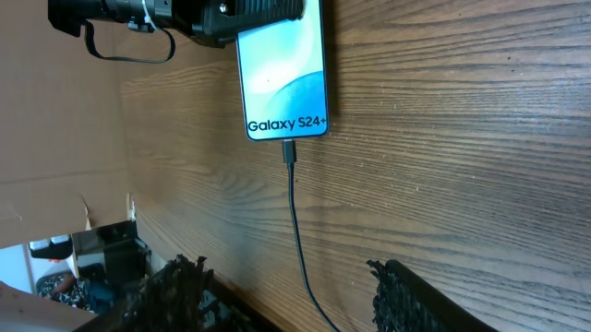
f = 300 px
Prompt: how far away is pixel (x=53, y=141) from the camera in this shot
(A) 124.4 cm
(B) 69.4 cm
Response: B

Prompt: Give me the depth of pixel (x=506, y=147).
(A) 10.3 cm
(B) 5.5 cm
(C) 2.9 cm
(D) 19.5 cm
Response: D

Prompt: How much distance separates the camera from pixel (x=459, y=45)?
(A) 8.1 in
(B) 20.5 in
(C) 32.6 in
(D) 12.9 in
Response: A

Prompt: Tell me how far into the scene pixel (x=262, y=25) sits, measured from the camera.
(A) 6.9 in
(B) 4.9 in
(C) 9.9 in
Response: C

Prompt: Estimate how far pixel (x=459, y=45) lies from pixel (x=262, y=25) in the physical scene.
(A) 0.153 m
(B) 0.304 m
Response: A

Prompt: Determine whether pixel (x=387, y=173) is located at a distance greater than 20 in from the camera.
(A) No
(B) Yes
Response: A

